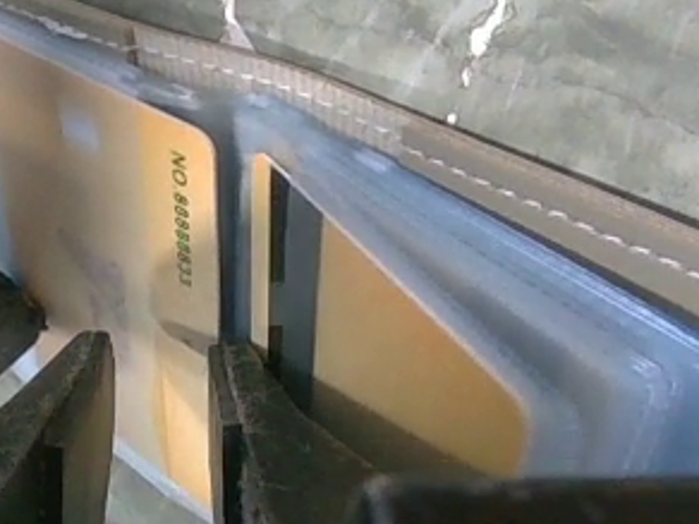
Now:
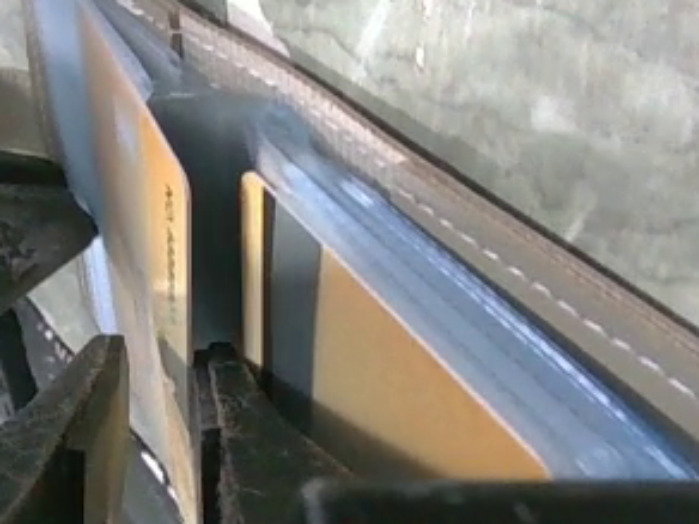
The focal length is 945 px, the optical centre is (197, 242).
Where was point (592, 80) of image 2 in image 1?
[636, 147]
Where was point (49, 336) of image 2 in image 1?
out of view
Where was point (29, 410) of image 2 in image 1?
on the gripper
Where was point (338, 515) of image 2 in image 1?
on the gripper
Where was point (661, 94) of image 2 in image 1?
out of view
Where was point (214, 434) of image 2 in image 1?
on the gripper
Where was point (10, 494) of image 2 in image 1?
on the gripper
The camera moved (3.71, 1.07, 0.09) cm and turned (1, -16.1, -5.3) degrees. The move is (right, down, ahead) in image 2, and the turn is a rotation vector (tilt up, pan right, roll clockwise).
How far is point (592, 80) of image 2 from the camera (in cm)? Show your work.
In image 1: (636, 147)
Lens distortion: small
Corrected for the turn = (636, 147) rotated by (-1, 16.1, 5.3) degrees = (1026, 209)
Disparity in x = 1026 - 592 = 434 px
Pixels from centre = 1026 - 197 = 829 px
Depth = (focal length * move right - pixels from centre * move ahead) / disparity = (945 * 3.71 - 829 * 0.09) / 434 = (3505.95 - 74.61) / 434 = 3431.34 / 434 = 7.9 cm
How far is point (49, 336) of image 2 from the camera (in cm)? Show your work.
In image 1: out of view, so can't triangulate
Depth: about 28.4 cm
